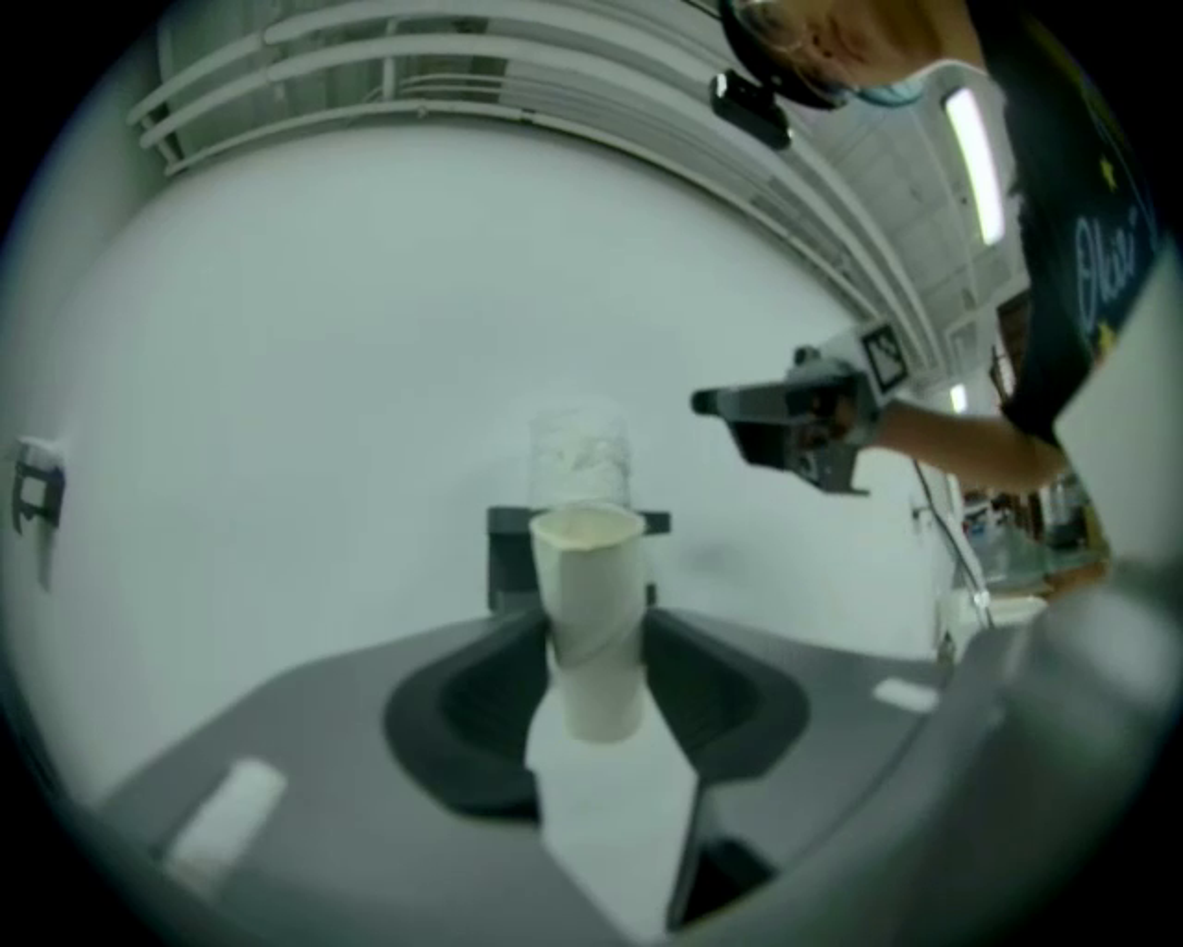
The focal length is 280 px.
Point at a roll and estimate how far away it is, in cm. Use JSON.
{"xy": [577, 455], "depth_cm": 22.9}
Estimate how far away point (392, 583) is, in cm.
23.4
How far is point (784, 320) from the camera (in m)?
0.71
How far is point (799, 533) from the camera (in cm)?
45.8
